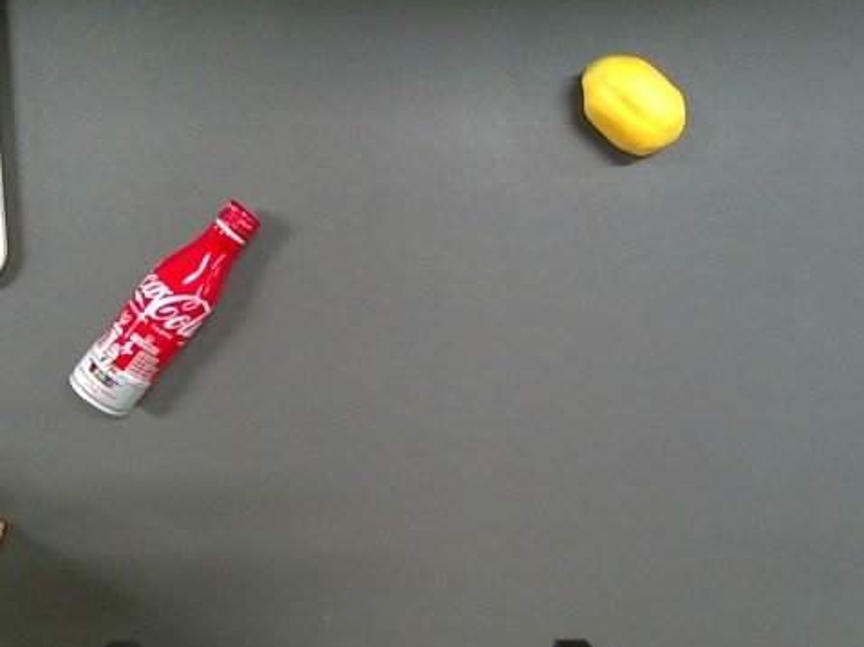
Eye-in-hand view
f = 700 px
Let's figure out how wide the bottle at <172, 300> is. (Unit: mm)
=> 52
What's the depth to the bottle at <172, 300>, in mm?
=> 510
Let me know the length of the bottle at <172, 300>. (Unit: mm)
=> 187
